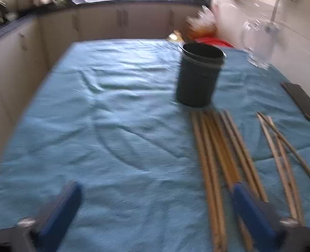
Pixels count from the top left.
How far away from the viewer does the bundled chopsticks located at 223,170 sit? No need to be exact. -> approximately 24 cm
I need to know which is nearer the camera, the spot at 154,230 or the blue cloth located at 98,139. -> the spot at 154,230
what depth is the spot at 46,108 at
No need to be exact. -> approximately 31 cm
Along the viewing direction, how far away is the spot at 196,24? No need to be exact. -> approximately 120 cm
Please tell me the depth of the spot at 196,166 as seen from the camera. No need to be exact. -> approximately 25 cm
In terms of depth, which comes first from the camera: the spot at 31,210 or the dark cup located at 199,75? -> the spot at 31,210
